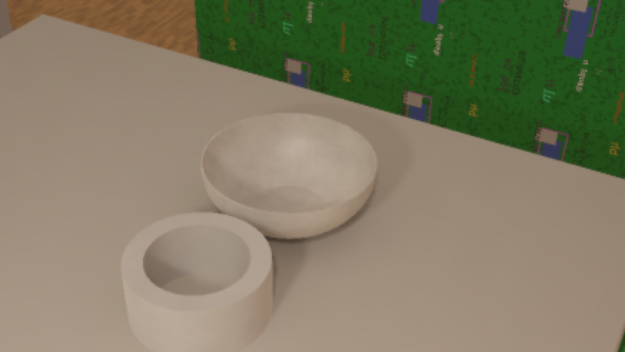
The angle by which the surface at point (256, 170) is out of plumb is 52 deg.
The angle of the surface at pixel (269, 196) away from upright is 89 deg.
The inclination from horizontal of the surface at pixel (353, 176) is 50 deg.
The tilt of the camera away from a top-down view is 54 deg.
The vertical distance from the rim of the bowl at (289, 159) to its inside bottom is 5.1 centimetres.
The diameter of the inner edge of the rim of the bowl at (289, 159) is 13.9 centimetres.
